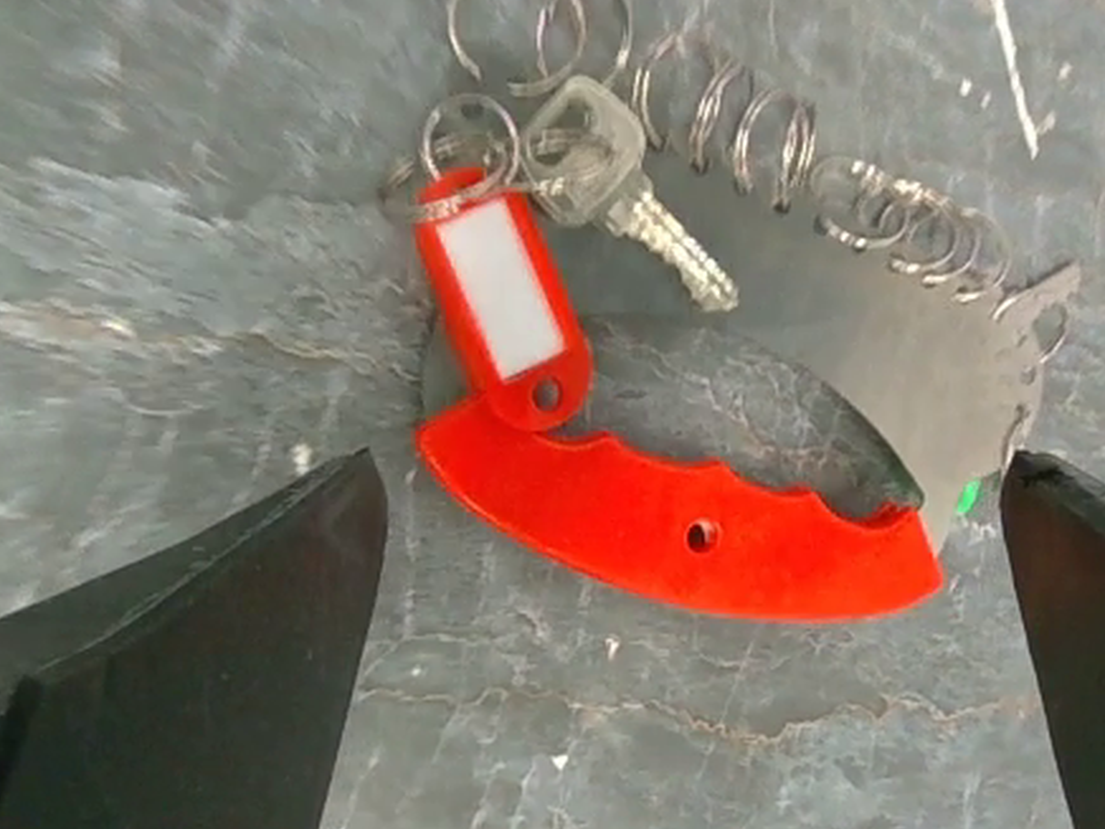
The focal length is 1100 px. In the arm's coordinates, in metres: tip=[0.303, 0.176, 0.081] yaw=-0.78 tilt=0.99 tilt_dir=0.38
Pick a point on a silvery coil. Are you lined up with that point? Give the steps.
Silvery coil: pixel (789, 160)
Going straight down, the gripper lands at: (524, 440)
Offset right in the image ~ 0.060 m
Offset up in the image ~ 0.057 m
Image right, in the arm's axes = (cos(yaw), sin(yaw)) = (cos(-0.78), sin(-0.78)) = (0.711, -0.703)
Image up, in the arm's axes = (-sin(yaw), cos(yaw)) = (0.703, 0.711)
Move = offset right * image right + offset up * image up = 0.060 * (0.711, -0.703) + 0.057 * (0.703, 0.711) = (0.083, -0.002) m
New position = tip + move = (0.303, 0.176) + (0.083, -0.002) = (0.386, 0.174) m
Distance to move = sqrt(0.083**2 + (-0.002)**2) = 0.083 m
Lined up (within 0.02 m)? 0.083 >= 0.02, so no
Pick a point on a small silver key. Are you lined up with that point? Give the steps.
Small silver key: pixel (612, 193)
Going straight down, the gripper lands at: (524, 440)
Offset right in the image ~ 0.019 m
Offset up in the image ~ 0.047 m
Image right, in the arm's axes = (cos(yaw), sin(yaw)) = (cos(-0.78), sin(-0.78)) = (0.711, -0.703)
Image up, in the arm's axes = (-sin(yaw), cos(yaw)) = (0.703, 0.711)
Move = offset right * image right + offset up * image up = 0.019 * (0.711, -0.703) + 0.047 * (0.703, 0.711) = (0.047, 0.020) m
New position = tip + move = (0.303, 0.176) + (0.047, 0.020) = (0.350, 0.196) m
Distance to move = sqrt(0.047**2 + 0.020**2) = 0.051 m
Lined up (within 0.02 m)? 0.051 >= 0.02, so no
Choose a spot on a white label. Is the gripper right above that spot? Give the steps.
White label: pixel (498, 313)
Going straight down, the gripper lands at: (524, 440)
Offset right in the image ~ -0.006 m
Offset up in the image ~ 0.023 m
Image right, in the arm's axes = (cos(yaw), sin(yaw)) = (cos(-0.78), sin(-0.78)) = (0.711, -0.703)
Image up, in the arm's axes = (-sin(yaw), cos(yaw)) = (0.703, 0.711)
Move = offset right * image right + offset up * image up = -0.006 * (0.711, -0.703) + 0.023 * (0.703, 0.711) = (0.012, 0.021) m
New position = tip + move = (0.303, 0.176) + (0.012, 0.021) = (0.315, 0.197) m
Distance to move = sqrt(0.012**2 + 0.021**2) = 0.024 m
Lined up (within 0.02 m)? 0.024 >= 0.02, so no
